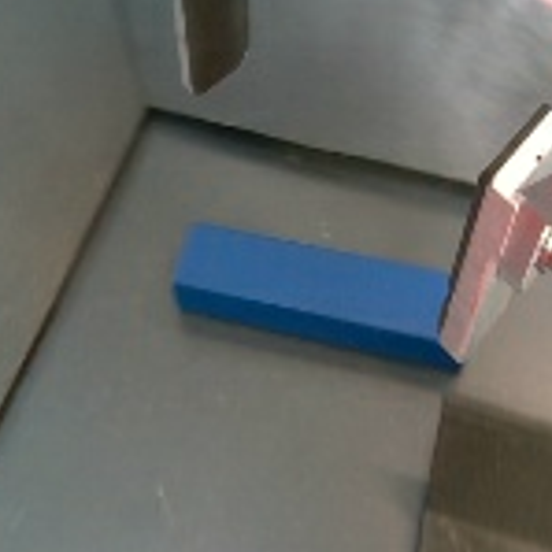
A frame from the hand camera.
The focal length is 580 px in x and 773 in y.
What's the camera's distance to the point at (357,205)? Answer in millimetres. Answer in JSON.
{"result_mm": 340}
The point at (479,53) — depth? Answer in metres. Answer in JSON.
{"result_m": 0.322}
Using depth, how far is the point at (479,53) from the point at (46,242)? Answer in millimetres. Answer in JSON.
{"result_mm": 250}
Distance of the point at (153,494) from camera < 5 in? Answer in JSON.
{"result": false}
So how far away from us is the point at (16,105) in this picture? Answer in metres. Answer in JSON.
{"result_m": 0.312}
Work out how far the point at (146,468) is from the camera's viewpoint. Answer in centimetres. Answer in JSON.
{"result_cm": 27.3}
